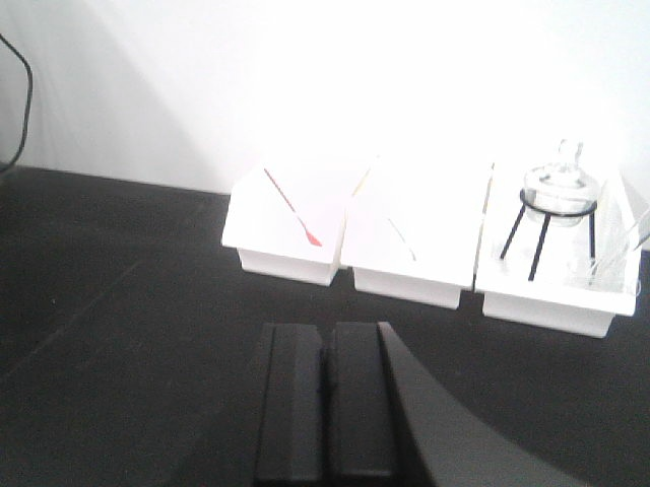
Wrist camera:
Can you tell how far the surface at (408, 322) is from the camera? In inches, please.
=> About 22.9 in.
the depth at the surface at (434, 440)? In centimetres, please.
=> About 7.3 cm.
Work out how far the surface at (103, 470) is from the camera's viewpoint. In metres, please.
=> About 0.430 m.
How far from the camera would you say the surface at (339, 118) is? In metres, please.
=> About 0.750 m.
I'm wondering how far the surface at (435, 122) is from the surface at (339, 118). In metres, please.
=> About 0.141 m.
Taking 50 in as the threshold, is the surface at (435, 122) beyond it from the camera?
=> No.
